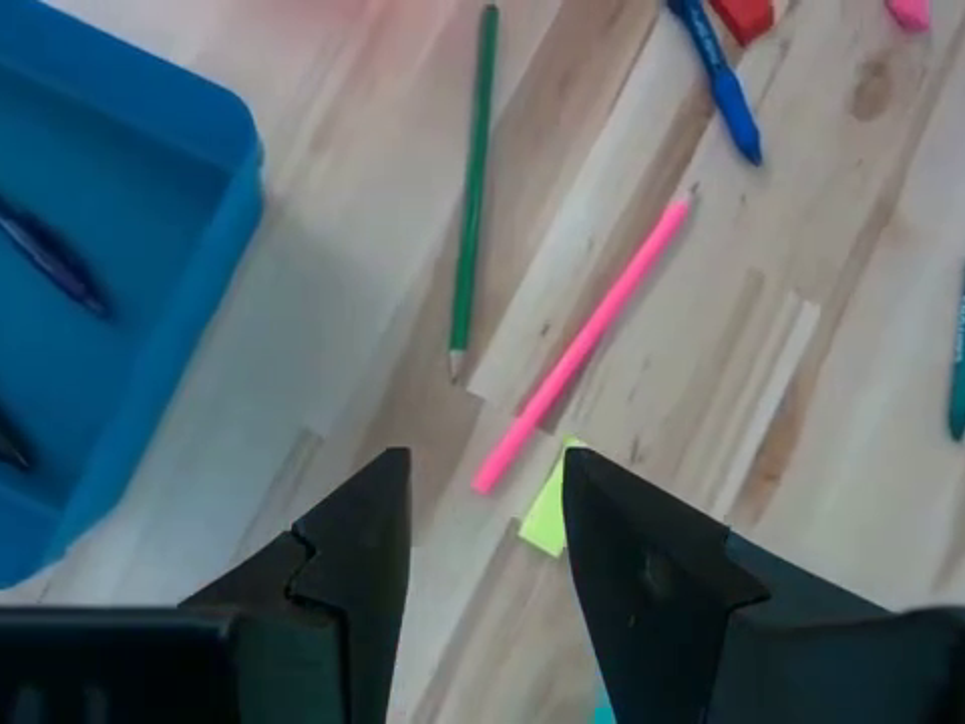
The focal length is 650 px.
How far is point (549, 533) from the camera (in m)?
0.289
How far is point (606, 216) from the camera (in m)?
0.302
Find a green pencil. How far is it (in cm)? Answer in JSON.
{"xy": [473, 186], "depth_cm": 29.7}
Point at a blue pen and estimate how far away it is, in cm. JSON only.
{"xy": [716, 81], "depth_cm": 30.6}
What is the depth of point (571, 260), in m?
0.299
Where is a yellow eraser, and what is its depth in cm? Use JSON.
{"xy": [545, 507], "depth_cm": 28.9}
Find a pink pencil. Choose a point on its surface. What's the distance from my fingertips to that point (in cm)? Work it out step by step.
Where the fingertips would meet: pixel (499, 482), depth ~ 11.0 cm
Pink pencil: pixel (586, 342), depth ~ 29.1 cm
Ahead = object depth - fingertip depth = 29.1 - 11.0 = 18.1 cm
Right of the fingertips ~ 5.6 cm
Down from the fingertips ~ -3.0 cm
Total distance = sqrt(ahead**2 + right**2 + down**2) = sqrt(18.1**2 + 5.6**2 + (-3.0)**2) = 19.2 cm
